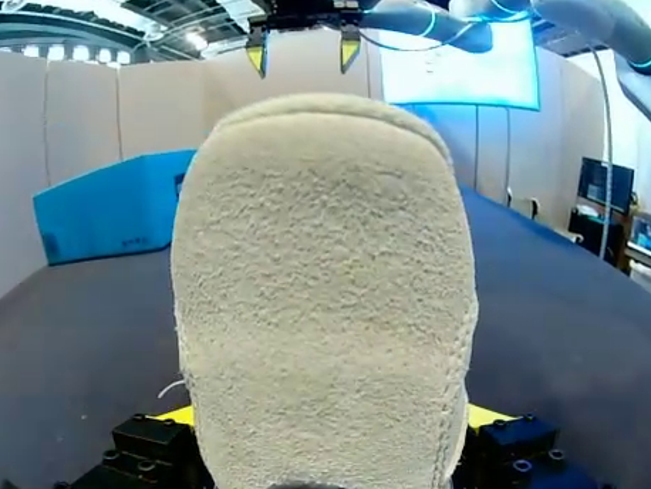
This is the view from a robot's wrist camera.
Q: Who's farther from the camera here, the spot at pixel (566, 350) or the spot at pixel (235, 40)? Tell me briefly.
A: Looks like the spot at pixel (235, 40).
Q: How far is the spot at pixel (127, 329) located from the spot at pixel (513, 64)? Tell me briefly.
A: About 196.8 cm, straight-line.
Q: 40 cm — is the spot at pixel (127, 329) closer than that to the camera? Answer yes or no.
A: yes
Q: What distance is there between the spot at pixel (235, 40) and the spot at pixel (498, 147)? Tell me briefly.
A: It comes to 242.2 cm.
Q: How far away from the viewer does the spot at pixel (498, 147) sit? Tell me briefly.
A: The camera is 189.9 cm from the spot at pixel (498, 147).
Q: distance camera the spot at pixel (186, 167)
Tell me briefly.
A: It's 47.9 cm away.
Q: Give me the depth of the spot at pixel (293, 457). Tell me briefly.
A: Its depth is about 4.3 cm.
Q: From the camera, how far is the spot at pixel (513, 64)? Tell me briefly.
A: About 124.9 cm from the camera.
